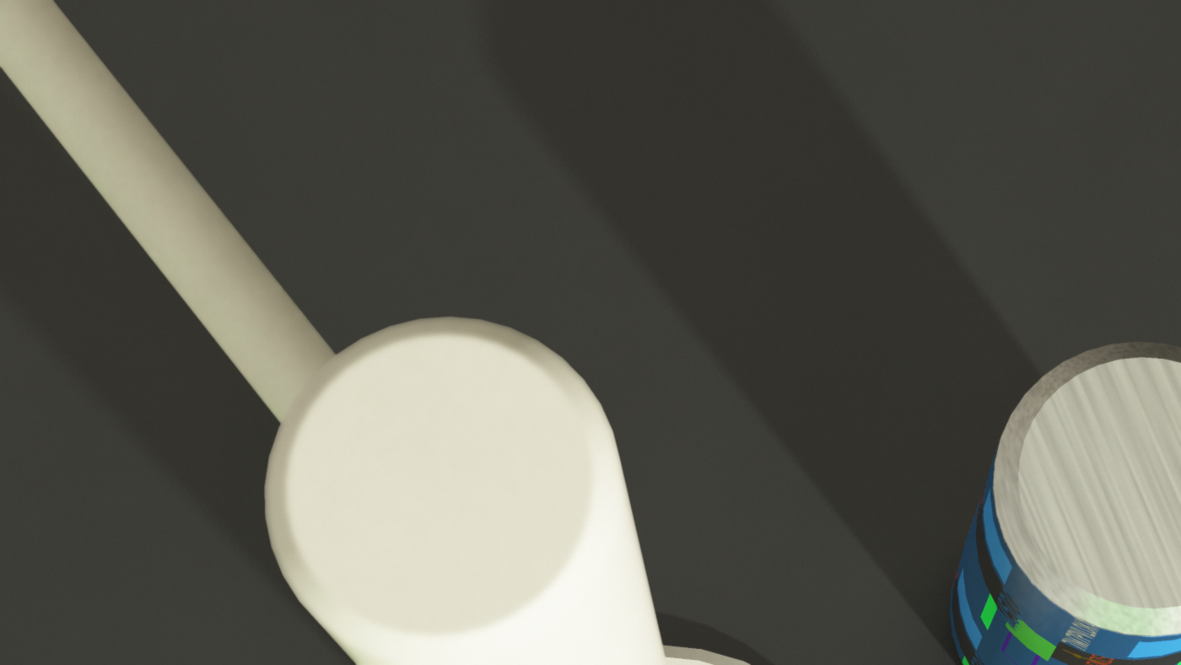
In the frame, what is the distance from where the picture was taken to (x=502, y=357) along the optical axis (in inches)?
8.42

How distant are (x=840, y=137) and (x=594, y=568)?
0.445 meters

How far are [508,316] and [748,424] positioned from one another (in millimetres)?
61

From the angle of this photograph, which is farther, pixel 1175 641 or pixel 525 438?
pixel 1175 641

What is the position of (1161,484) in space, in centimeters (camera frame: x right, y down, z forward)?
(10.0, 2.7, 48.4)

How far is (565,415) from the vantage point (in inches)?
8.36

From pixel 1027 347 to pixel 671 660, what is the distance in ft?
0.361

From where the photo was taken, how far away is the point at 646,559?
623mm

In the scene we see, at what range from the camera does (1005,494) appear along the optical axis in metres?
0.488

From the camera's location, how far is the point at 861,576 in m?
0.619

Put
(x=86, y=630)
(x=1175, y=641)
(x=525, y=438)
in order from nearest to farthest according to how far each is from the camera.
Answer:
(x=525, y=438)
(x=1175, y=641)
(x=86, y=630)

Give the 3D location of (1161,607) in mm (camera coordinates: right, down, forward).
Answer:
(98, 47, 479)

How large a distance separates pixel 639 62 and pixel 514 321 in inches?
2.73

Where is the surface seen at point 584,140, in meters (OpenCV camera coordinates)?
(-0.001, -0.045, 0.651)

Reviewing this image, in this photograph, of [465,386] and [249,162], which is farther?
[249,162]

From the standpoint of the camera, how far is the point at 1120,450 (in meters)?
0.487

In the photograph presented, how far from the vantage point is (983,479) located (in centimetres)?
62.3

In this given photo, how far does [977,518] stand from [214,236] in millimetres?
243

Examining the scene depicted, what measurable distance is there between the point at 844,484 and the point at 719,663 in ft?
0.173

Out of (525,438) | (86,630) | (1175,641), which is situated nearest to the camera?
(525,438)

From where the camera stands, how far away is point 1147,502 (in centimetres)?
48.4

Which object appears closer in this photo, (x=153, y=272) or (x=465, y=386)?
(x=465, y=386)

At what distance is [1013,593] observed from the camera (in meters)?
0.506
